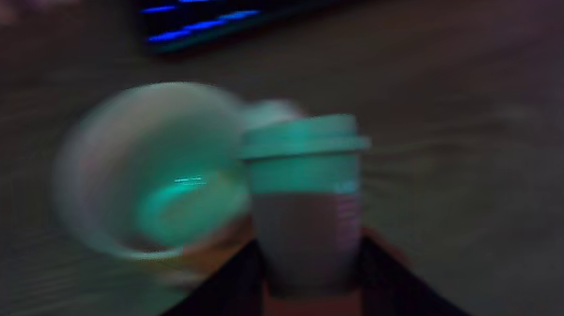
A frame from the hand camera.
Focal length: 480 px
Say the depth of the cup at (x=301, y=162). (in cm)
10.4 cm

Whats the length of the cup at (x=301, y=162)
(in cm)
4.1 cm

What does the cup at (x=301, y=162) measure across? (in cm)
2.6 cm

